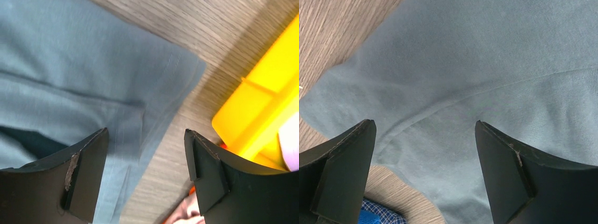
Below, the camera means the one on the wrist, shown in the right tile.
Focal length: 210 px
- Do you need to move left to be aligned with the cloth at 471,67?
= No.
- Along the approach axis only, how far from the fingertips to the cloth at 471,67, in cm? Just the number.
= 2.2
